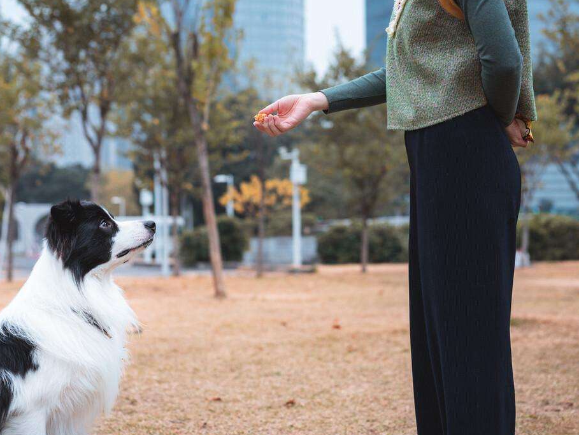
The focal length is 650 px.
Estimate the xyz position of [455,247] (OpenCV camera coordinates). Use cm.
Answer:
(47, 9, 189)

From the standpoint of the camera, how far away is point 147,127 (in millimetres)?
16722

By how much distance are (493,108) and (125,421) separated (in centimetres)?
292

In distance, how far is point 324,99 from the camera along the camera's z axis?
2251mm

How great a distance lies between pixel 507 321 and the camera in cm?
190

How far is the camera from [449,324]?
191cm

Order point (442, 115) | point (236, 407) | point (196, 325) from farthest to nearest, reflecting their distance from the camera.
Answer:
1. point (196, 325)
2. point (236, 407)
3. point (442, 115)

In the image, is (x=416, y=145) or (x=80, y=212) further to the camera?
(x=80, y=212)

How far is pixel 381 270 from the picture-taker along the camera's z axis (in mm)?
19652

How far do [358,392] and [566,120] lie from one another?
27.5 m

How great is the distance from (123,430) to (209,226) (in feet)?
24.3

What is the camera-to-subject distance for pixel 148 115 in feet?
55.9

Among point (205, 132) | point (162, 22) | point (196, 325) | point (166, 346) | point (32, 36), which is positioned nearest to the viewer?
point (166, 346)

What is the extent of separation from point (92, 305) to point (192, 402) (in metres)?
1.91

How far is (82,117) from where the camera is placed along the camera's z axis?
529 inches

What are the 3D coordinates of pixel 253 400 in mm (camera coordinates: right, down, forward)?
(-239, 1224, 4374)

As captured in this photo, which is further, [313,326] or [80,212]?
[313,326]

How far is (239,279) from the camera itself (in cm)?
1696

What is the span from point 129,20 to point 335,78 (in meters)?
5.94

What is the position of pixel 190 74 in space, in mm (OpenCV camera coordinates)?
(-1697, -2446, 11133)

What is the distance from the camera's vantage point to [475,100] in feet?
6.10

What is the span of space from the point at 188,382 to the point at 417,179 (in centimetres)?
343

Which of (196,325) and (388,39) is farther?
(196,325)
